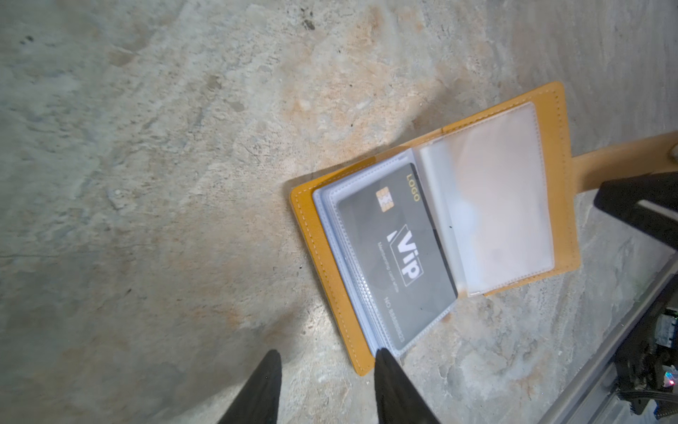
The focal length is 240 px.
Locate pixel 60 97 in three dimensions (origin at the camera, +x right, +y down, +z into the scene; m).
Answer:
(-0.102, -0.046, 0.091)

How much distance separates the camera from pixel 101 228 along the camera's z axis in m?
0.095

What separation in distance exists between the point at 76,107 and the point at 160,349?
0.321ft

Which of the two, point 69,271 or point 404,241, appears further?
point 404,241

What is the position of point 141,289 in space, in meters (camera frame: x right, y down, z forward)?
(-0.078, 0.025, 0.100)

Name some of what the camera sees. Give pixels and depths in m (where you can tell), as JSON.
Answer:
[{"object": "topmost clear sleeve", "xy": [327, 213]}, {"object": "mustard-yellow booklet-style card holder", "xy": [313, 249], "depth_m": 0.120}]

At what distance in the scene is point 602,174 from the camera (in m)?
0.134

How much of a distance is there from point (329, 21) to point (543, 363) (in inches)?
12.08

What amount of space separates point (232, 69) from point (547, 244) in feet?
0.654

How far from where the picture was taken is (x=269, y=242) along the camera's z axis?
120mm

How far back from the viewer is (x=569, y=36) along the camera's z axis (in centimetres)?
22.7

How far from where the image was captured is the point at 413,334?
13.8 cm

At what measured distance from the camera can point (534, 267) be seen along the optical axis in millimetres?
147

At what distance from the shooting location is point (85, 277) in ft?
0.306

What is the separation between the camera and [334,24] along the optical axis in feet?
0.439

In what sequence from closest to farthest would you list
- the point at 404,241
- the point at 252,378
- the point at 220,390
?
the point at 252,378 → the point at 220,390 → the point at 404,241

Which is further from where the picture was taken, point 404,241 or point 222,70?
point 404,241

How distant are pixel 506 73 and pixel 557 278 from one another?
0.586ft
